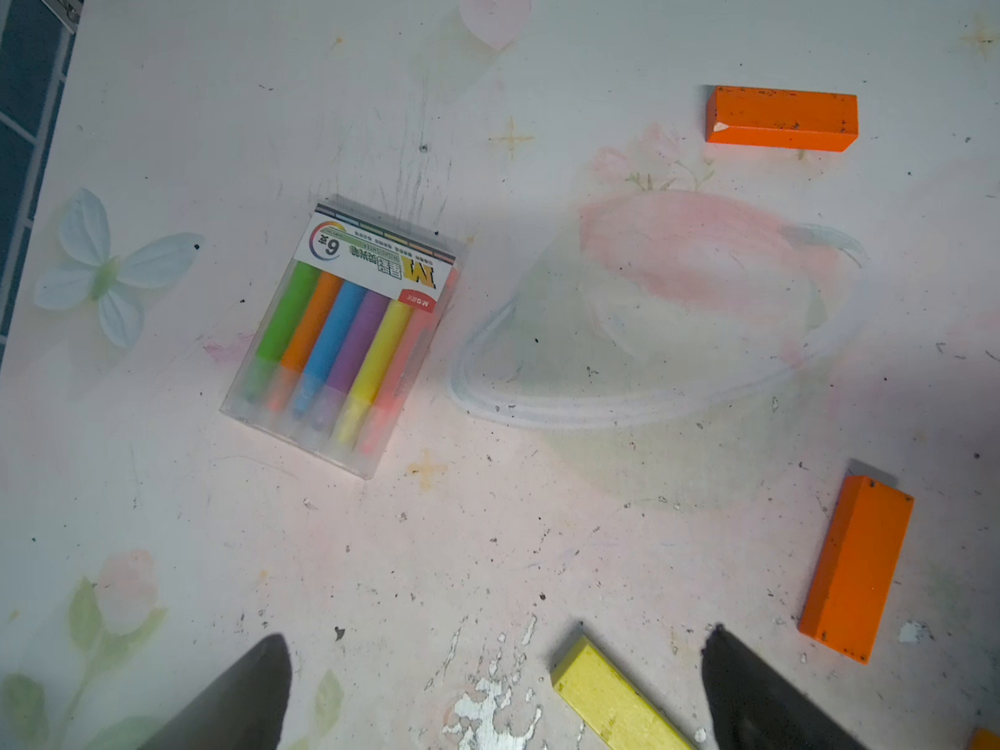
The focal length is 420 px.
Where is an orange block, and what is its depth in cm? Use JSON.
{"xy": [855, 569], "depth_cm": 22.6}
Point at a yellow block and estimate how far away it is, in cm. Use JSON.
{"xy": [597, 691], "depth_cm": 22.3}
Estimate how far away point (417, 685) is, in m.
0.240
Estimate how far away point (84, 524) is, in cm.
26.6
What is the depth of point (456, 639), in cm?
24.3
